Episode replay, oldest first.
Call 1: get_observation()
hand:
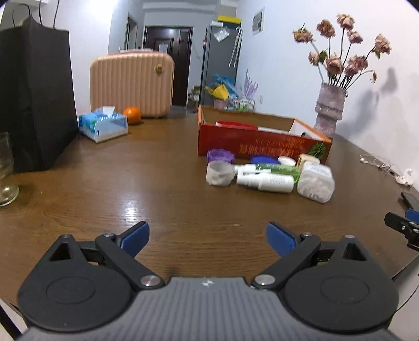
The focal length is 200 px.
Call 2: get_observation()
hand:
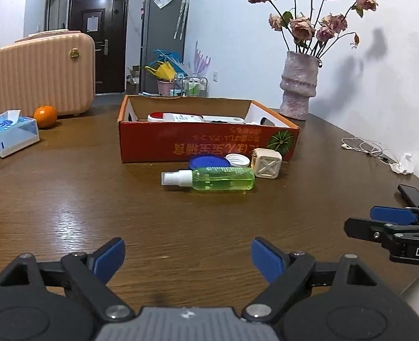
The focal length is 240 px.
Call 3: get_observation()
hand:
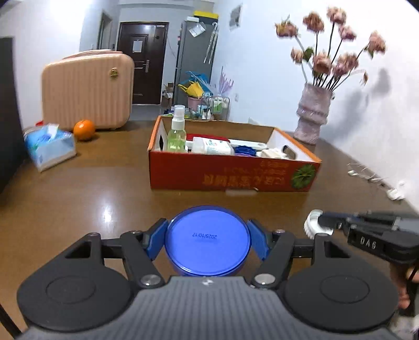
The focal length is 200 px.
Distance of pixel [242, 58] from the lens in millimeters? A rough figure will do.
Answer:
1765 millimetres
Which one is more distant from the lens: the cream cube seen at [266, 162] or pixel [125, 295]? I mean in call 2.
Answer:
The cream cube seen at [266, 162]
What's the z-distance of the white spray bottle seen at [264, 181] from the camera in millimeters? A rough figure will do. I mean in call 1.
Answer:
307 millimetres
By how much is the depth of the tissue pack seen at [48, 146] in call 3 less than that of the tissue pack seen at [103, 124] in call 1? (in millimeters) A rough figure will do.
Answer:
123 millimetres
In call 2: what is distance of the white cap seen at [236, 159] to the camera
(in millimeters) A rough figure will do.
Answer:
406 millimetres
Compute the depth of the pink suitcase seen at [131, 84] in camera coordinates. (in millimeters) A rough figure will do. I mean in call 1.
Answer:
577 millimetres
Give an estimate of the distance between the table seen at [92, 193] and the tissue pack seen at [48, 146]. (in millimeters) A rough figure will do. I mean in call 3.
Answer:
172 millimetres
